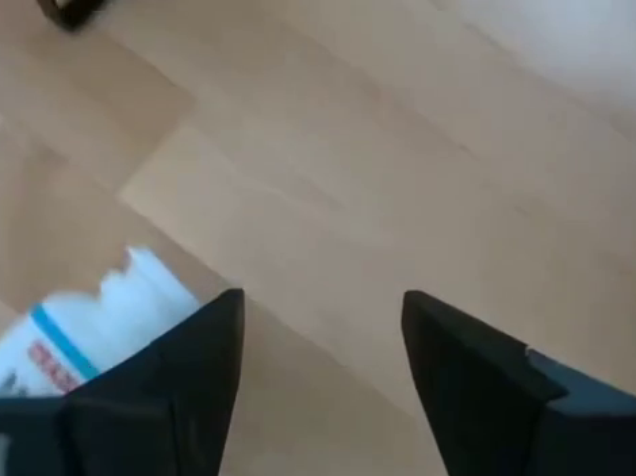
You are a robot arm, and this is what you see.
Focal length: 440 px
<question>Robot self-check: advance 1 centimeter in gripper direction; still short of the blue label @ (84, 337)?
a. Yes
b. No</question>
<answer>a. Yes</answer>
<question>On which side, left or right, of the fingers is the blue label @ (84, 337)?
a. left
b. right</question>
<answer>a. left</answer>
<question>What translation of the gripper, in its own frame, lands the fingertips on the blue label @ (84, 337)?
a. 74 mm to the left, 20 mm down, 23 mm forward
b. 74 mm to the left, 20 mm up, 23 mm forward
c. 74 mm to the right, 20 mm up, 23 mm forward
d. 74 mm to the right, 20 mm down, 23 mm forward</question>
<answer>a. 74 mm to the left, 20 mm down, 23 mm forward</answer>
